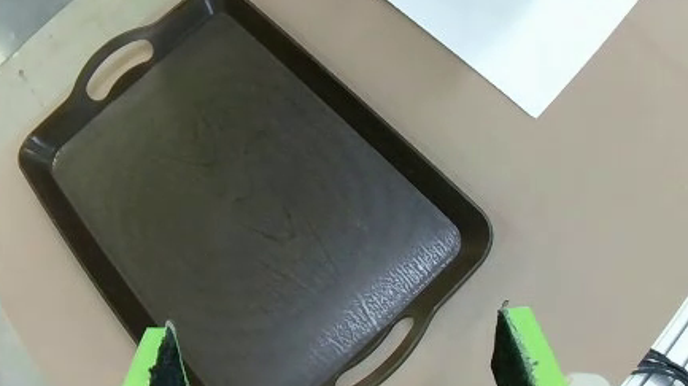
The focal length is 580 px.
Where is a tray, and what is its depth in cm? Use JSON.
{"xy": [231, 197], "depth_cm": 52.1}
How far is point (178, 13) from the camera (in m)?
0.588
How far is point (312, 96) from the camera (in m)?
0.546
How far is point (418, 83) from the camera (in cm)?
54.0
